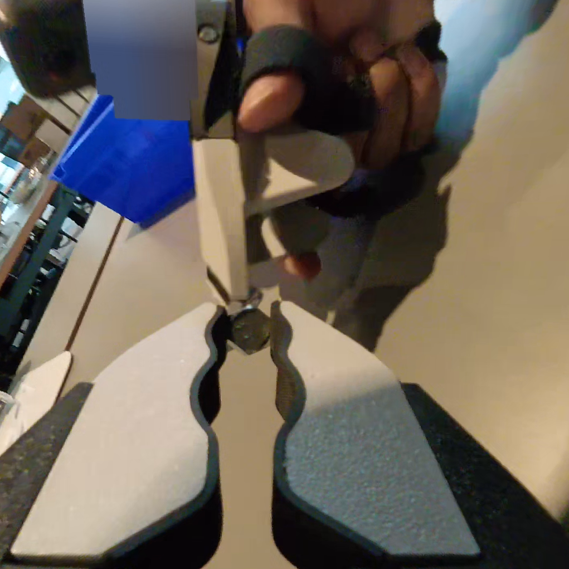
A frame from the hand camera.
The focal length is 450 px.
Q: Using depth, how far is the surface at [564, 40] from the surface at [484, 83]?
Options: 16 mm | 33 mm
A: 33 mm
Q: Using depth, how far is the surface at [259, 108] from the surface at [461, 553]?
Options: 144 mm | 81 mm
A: 144 mm
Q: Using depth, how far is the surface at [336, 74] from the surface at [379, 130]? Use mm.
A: 30 mm.
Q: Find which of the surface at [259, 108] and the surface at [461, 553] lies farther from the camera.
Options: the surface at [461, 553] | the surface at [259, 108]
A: the surface at [259, 108]
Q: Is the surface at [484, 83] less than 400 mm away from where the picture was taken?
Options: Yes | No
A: Yes
